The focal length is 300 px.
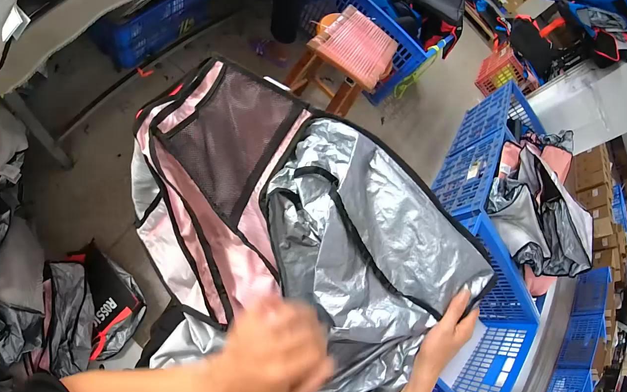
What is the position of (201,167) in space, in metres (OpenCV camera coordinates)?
(-0.146, -0.038, 0.379)

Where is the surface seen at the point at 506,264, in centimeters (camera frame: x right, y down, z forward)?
(84.1, 27.0, 107.8)

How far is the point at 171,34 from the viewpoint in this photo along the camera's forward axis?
1.163m

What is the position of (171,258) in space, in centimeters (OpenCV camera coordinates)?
(-24.8, 11.2, 48.5)

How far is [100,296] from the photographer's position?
2.735ft

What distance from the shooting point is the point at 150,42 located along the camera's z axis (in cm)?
109.7

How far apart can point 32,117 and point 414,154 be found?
1.685 m

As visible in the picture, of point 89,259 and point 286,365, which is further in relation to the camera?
point 89,259

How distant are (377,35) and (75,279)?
134.5 centimetres

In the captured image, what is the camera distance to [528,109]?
1.574 metres

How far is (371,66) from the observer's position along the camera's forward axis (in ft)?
2.804

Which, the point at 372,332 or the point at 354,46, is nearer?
the point at 372,332

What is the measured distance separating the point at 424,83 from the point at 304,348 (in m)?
2.048

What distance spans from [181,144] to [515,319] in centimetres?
165.6

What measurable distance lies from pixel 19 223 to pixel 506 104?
7.317ft

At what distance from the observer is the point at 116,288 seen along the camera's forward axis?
84.2 cm

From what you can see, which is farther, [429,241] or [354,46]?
[354,46]

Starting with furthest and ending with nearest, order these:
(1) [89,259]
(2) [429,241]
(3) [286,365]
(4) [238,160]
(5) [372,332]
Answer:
(1) [89,259] → (4) [238,160] → (2) [429,241] → (5) [372,332] → (3) [286,365]

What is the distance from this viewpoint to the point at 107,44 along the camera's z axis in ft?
3.092

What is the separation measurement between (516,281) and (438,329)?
41.29 inches

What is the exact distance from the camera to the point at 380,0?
4.537 feet

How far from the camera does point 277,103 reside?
44.8cm

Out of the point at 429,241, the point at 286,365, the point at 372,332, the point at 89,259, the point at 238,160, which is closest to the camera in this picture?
the point at 286,365
